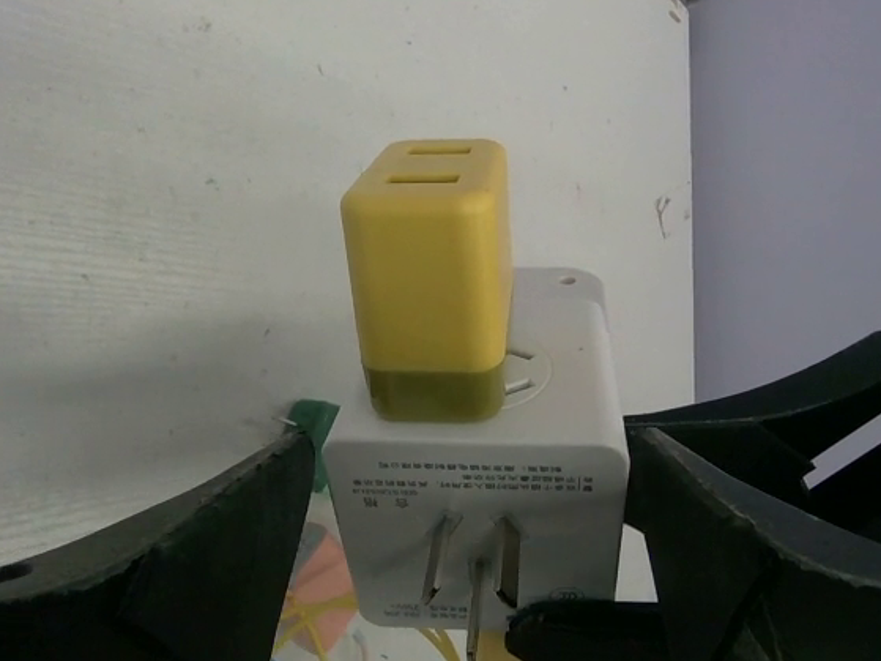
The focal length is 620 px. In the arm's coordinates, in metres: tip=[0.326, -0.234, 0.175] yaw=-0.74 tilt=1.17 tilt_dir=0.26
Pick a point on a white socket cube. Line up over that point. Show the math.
White socket cube: at (475, 428)
Going straight down, the gripper lands at: (164, 408)
Error right in the image ≈ -0.024 m (as if seen from straight overhead; perspective puts the point's pixel right of the landing spot)
Error up in the image ≈ 0.006 m (as if seen from straight overhead; perspective puts the point's pixel below the landing spot)
Image right, in the arm's axes = (cos(yaw), sin(yaw)) = (cos(-0.74), sin(-0.74)) = (0.738, -0.674)
Image up, in the arm's axes = (-sin(yaw), cos(yaw)) = (0.674, 0.738)
Move = error right × image right + error up × image up = -0.024 × (0.738, -0.674) + 0.006 × (0.674, 0.738) = (-0.014, 0.021) m
New position = tip + move = (0.326, -0.234) + (-0.014, 0.021) = (0.312, -0.213) m
Length of the move = √((-0.014)² + 0.021²) = 0.025 m
Lined up before moving (within 0.02 m)? 0.025 ≥ 0.02, so no
